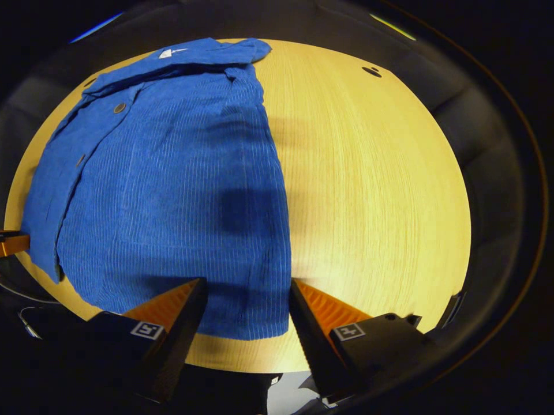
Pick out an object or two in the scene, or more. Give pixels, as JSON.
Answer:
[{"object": "small white label", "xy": [165, 53]}]

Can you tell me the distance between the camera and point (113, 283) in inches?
3.96

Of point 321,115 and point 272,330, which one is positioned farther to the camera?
point 321,115

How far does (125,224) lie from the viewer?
0.12m

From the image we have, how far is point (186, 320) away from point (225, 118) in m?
0.20

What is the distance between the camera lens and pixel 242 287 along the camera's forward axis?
127 mm

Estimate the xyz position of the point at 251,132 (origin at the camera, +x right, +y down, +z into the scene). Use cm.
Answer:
(-2.2, -8.1, 16.1)

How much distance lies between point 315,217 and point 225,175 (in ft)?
0.28

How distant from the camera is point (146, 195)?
0.13m

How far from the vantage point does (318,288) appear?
14.3 cm

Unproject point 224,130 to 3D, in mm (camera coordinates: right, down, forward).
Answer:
(-47, -84, 158)

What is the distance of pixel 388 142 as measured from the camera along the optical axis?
0.673ft

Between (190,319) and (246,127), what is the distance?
18.5 cm

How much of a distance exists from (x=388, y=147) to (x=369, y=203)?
10.5 cm

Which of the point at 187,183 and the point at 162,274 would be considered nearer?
the point at 162,274

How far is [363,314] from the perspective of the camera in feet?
0.28

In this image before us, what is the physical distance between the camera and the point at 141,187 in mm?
130

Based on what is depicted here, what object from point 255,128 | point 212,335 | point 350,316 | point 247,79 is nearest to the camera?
point 350,316
